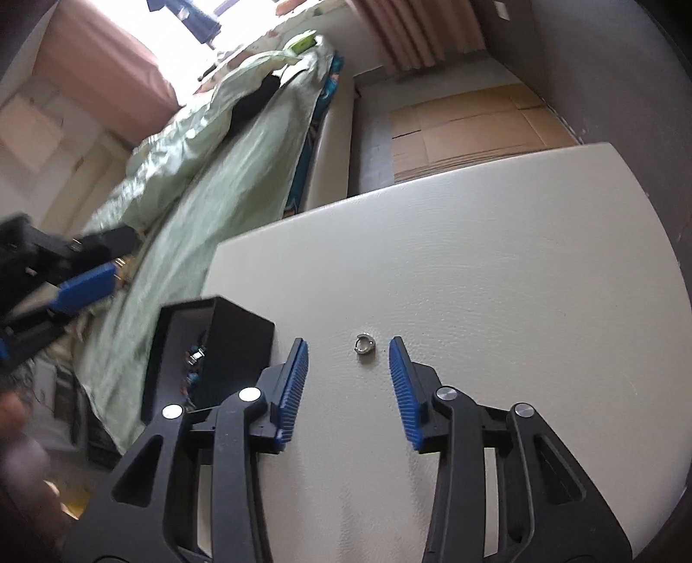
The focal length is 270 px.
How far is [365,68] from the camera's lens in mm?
1213

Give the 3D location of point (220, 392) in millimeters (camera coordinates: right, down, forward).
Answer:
(-85, 76, 152)

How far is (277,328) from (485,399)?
16.0cm

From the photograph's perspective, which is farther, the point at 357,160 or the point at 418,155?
the point at 357,160

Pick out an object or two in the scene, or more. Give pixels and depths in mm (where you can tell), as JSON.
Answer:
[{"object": "table", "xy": [476, 260], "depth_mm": 151}, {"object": "small silver ring", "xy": [364, 344]}, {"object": "box", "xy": [242, 342], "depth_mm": 179}]

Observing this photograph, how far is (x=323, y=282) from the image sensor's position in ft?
0.672

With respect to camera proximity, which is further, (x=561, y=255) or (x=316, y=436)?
(x=316, y=436)

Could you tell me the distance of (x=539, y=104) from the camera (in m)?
0.673

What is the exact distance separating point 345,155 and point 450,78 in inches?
32.20

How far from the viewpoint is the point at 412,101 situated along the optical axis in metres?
1.033

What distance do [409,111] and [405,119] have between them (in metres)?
0.067

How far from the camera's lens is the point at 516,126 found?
693 mm

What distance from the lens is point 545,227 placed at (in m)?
0.133

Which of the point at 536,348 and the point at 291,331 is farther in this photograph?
the point at 291,331

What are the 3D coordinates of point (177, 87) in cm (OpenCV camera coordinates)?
(-117.0, -130.8, 119.1)

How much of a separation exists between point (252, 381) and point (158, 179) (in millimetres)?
663

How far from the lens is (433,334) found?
0.479 ft

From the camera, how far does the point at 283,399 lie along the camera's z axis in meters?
0.077
